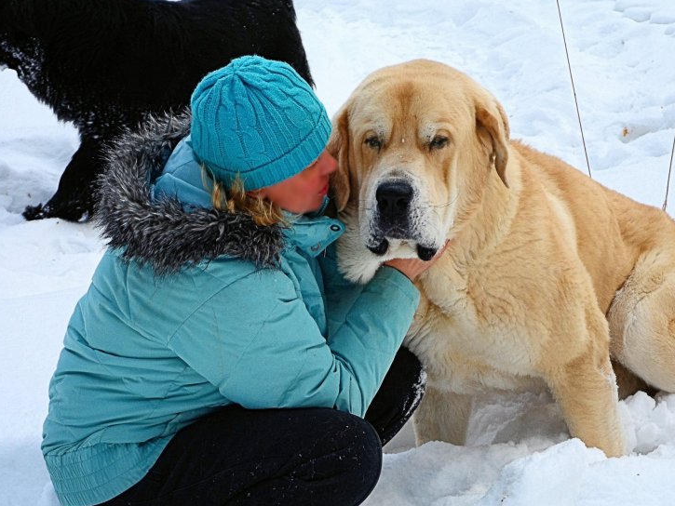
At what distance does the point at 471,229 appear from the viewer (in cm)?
254

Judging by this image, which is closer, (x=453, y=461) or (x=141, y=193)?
(x=141, y=193)

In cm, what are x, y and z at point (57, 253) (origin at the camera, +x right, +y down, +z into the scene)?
(-193, 0, 522)

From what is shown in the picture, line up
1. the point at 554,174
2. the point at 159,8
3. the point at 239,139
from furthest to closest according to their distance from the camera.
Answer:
the point at 159,8 > the point at 554,174 > the point at 239,139

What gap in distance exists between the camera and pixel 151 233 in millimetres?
1996

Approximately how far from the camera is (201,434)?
83.9 inches

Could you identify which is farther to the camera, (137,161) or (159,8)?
(159,8)

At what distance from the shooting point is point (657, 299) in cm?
302

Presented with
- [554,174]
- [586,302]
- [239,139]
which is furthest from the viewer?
[554,174]

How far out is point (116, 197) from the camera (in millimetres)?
2124

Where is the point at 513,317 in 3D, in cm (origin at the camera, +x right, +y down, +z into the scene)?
(58, 21, 250)

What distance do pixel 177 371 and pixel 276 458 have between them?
36 centimetres

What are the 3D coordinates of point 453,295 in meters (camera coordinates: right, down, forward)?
(0.39, 0.14, 2.54)

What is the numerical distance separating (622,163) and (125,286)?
14.6 feet

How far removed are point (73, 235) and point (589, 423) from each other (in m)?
4.10

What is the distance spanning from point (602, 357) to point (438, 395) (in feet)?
2.14

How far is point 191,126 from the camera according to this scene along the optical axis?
87.5 inches

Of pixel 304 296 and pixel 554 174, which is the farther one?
pixel 554 174

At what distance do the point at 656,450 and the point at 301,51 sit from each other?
4.63 meters

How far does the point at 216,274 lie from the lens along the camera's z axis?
6.64ft

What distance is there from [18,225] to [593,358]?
4520 mm

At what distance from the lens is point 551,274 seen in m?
2.53

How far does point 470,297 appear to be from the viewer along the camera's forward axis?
99.8 inches
